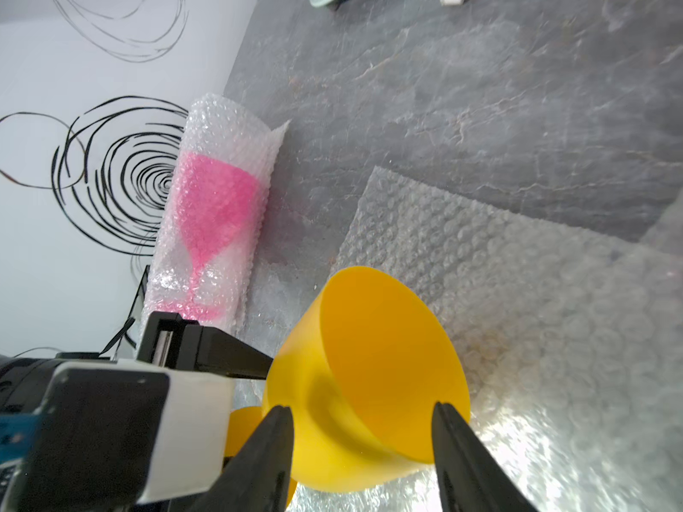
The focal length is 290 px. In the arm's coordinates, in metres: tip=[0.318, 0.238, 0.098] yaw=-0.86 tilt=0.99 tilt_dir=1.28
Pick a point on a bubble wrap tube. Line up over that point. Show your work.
Bubble wrap tube: at (217, 199)
Spot straight below the gripper: (363, 419)
Gap right in the image: about -0.228 m
Gap up in the image: about 0.167 m
Image right, in the arm's axes = (cos(yaw), sin(yaw)) = (cos(-0.86), sin(-0.86)) = (0.652, -0.758)
Image up, in the arm's axes = (-sin(yaw), cos(yaw)) = (0.758, 0.652)
Move = gap right * image right + gap up * image up = -0.228 * (0.652, -0.758) + 0.167 * (0.758, 0.652) = (-0.022, 0.282) m
Goal = tip + move = (0.318, 0.238) + (-0.022, 0.282) = (0.296, 0.520) m
Distance to move = sqrt((-0.022)^2 + 0.282^2) = 0.283 m
Already lined up (within 0.02 m)? 0.283 >= 0.02, so no
